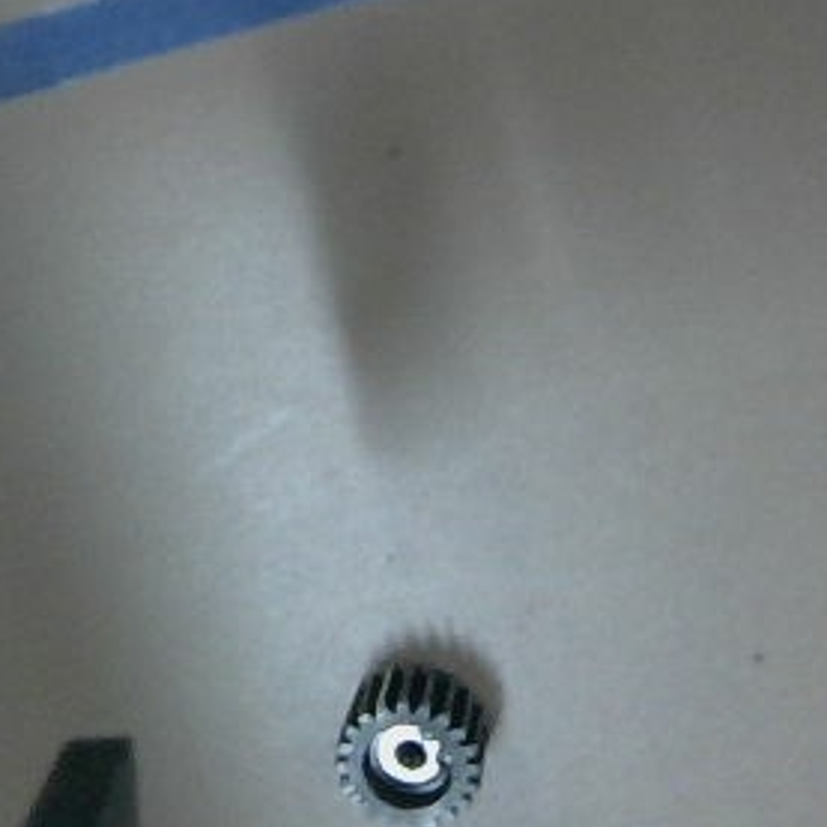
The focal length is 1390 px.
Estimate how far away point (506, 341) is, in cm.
19.4
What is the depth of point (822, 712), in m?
0.201
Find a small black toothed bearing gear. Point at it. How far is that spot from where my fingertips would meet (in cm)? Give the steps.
Where the fingertips would meet: pixel (490, 780), depth ~ 16.0 cm
Small black toothed bearing gear: pixel (413, 744), depth ~ 20.6 cm
Forward = object depth - fingertip depth = 20.6 - 16.0 = 4.6 cm
Right of the fingertips ~ -0.8 cm
Down from the fingertips ~ 1.1 cm
Total distance = sqrt(forward**2 + right**2 + down**2) = sqrt(4.6**2 + (-0.8)**2 + 1.1**2) = 4.8 cm
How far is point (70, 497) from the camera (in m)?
0.210
